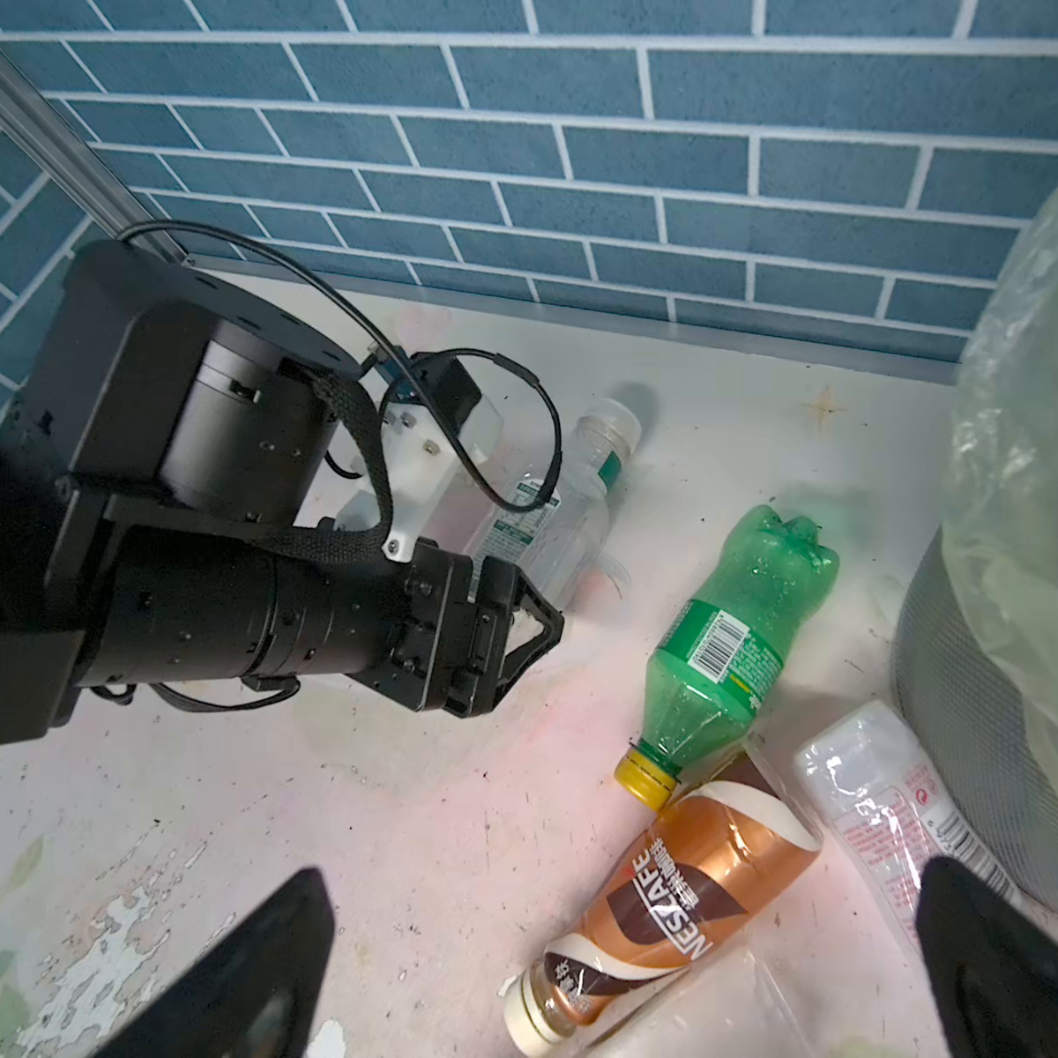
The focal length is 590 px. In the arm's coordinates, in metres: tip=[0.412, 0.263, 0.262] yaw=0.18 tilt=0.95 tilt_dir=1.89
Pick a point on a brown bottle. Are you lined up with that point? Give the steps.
Brown bottle: pixel (680, 897)
Where the gripper would land if it went straight down: (693, 885)
Offset right in the picture ≈ -0.007 m
Offset up in the picture ≈ -0.004 m
Picture right, in the arm's axes = (cos(yaw), sin(yaw)) = (cos(0.18), sin(0.18)) = (0.984, 0.179)
Picture up, in the arm's axes = (-sin(yaw), cos(yaw)) = (-0.179, 0.984)
Move = offset right × picture right + offset up × picture up = -0.007 × (0.984, 0.179) + (-0.004) × (-0.179, 0.984) = (-0.006, -0.005) m
Goal = tip + move = (0.412, 0.263) + (-0.006, -0.005) = (0.406, 0.258) m
Length of the move = √((-0.006)² + (-0.005)²) = 0.008 m
Lined up (within 0.02 m)? 0.008 < 0.02, so yes
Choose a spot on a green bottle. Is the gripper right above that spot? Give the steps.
Green bottle: pixel (737, 632)
Where the gripper would land if it went straight down: (693, 885)
Offset right in the picture ≈ 0.028 m
Offset up in the picture ≈ 0.105 m
Picture right, in the arm's axes = (cos(yaw), sin(yaw)) = (cos(0.18), sin(0.18)) = (0.984, 0.179)
Picture up, in the arm's axes = (-sin(yaw), cos(yaw)) = (-0.179, 0.984)
Move = offset right × picture right + offset up × picture up = 0.028 × (0.984, 0.179) + 0.105 × (-0.179, 0.984) = (0.009, 0.108) m
Goal = tip + move = (0.412, 0.263) + (0.009, 0.108) = (0.421, 0.371) m
Length of the move = √(0.009² + 0.108²) = 0.108 m
Lined up (within 0.02 m)? 0.108 ≥ 0.02, so no
